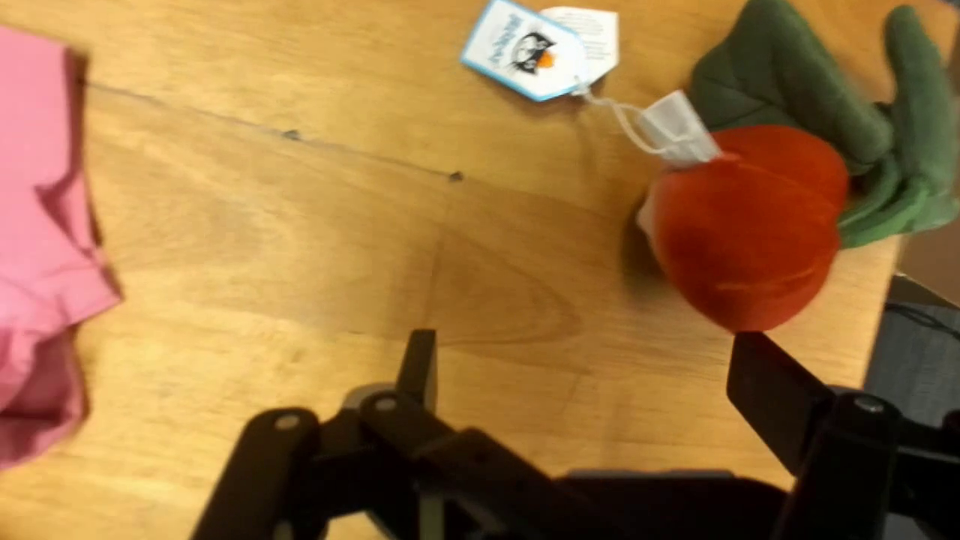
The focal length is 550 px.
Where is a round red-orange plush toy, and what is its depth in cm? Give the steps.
Pixel: (749, 224)
Edges: (708, 162), (816, 295)
Apparent size = sqrt((816 - 708)^2 + (295 - 162)^2) = 171 px
True size ≈ 5.4 cm
Distance from the camera = focal length * true size / apparent size = 550 * 5.4 / 171 = 17.4 cm
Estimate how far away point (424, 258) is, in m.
0.238
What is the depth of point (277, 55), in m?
0.218
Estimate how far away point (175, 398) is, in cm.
22.5
